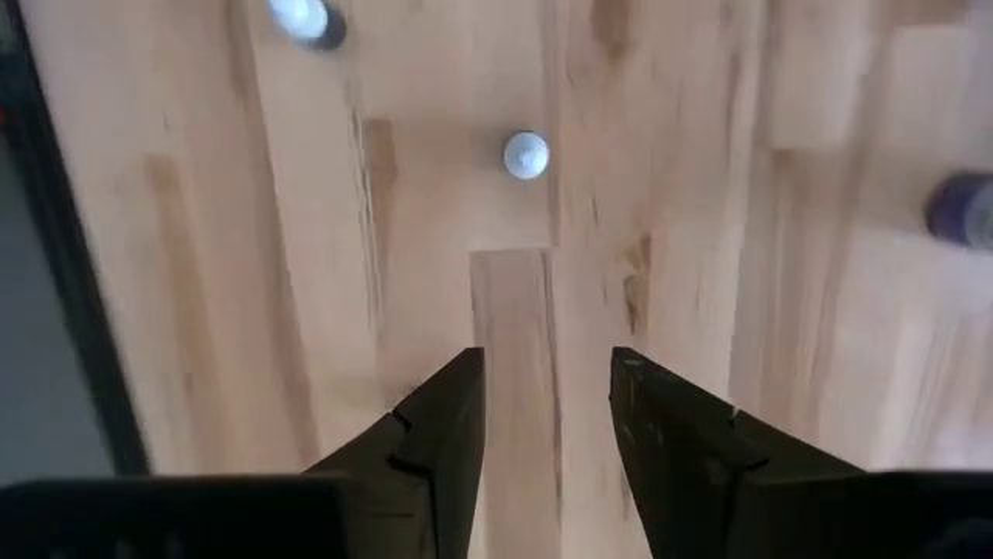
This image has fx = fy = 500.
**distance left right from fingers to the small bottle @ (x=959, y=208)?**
right: 20 centimeters

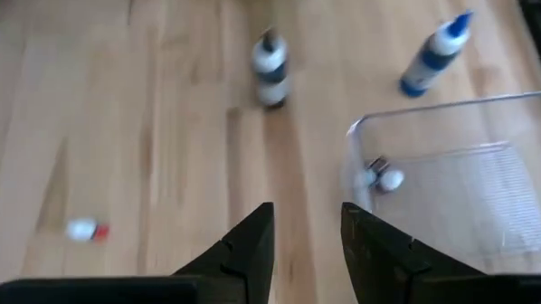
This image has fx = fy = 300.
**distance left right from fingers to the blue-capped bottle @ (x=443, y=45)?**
right: 14 centimeters

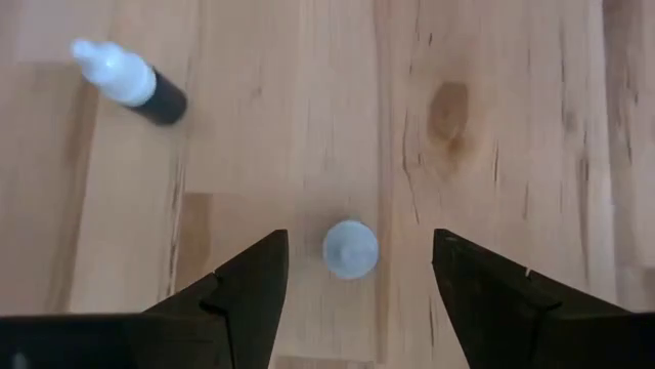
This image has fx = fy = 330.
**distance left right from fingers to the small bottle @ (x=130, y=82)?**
left: 8 centimeters

